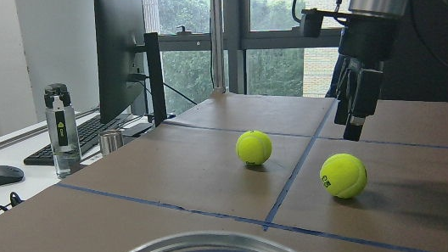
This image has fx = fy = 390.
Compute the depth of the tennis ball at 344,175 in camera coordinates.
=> 23.0 inches
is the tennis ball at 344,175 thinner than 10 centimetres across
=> yes
